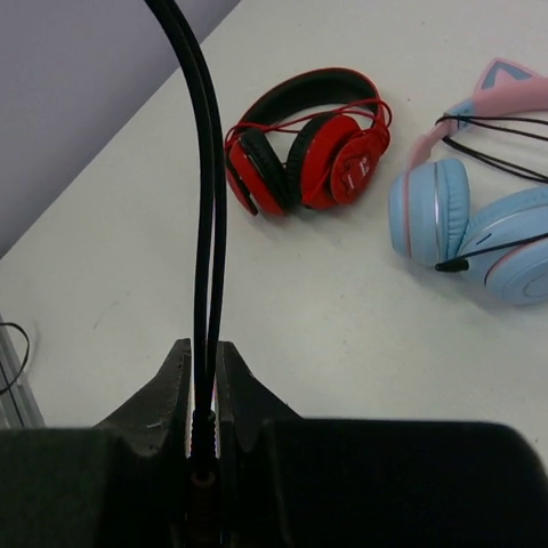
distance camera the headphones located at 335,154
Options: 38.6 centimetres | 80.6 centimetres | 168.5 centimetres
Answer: 38.6 centimetres
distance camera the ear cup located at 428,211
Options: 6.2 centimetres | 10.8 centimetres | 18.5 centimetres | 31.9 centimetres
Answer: 31.9 centimetres
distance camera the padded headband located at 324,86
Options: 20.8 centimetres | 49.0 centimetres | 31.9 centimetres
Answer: 49.0 centimetres
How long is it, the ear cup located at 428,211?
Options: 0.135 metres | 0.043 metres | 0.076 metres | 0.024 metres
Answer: 0.076 metres
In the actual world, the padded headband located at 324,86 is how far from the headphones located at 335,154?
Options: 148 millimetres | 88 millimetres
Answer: 148 millimetres
